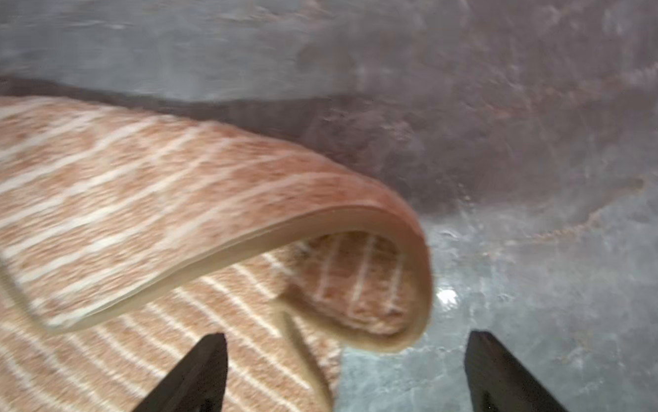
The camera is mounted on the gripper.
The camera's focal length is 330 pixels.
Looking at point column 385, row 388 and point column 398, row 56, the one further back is point column 385, row 388.
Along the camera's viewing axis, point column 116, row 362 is 18.3 cm out.
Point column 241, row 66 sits 15.2 cm from the camera.
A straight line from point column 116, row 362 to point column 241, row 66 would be 15.3 cm long.
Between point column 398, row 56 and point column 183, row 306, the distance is 15.6 cm.
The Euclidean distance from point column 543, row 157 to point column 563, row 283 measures 6.0 cm.
